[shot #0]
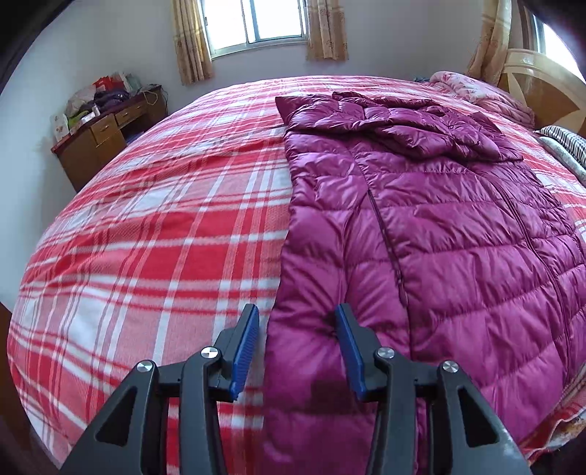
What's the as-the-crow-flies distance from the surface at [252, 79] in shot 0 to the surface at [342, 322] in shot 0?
approx. 95.3 inches
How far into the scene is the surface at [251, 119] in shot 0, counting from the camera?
approx. 14.7 inches
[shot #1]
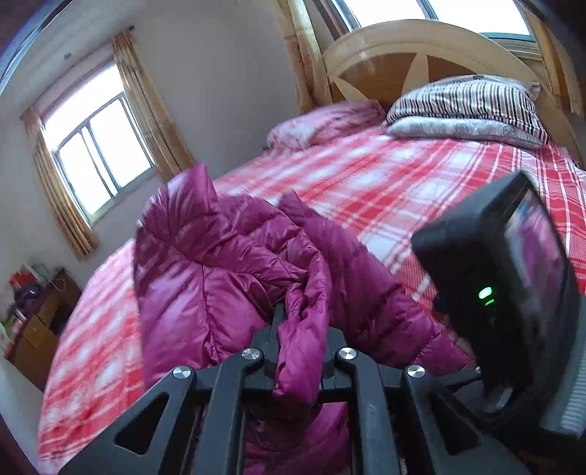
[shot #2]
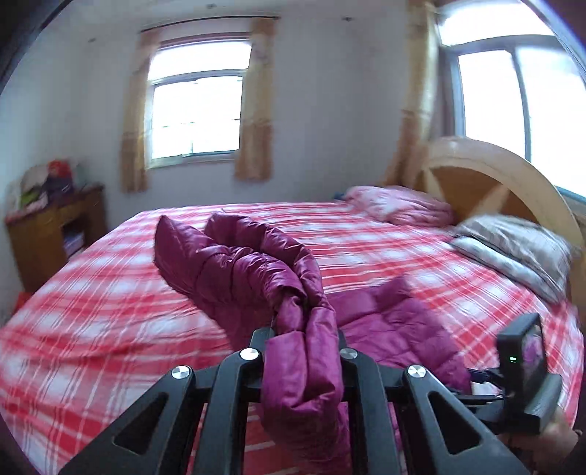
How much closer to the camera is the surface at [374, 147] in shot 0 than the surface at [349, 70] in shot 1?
29.2 inches
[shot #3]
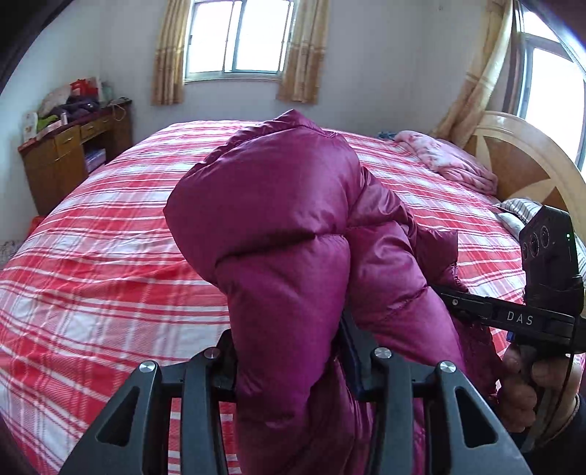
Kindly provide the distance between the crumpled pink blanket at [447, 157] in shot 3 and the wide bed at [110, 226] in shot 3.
approx. 51.3 inches
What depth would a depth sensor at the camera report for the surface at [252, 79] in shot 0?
approx. 67.7 inches
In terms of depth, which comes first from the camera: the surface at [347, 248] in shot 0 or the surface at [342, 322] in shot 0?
the surface at [342, 322] in shot 0
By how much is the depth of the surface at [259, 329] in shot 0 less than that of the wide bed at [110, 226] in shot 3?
7.9 inches
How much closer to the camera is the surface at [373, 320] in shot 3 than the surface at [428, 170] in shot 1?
10.3 inches
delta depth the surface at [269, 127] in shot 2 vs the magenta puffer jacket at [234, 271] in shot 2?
approx. 69.1 inches
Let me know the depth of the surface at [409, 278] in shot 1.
approx. 8.3 inches
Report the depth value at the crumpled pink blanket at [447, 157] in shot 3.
approx. 33.9 inches
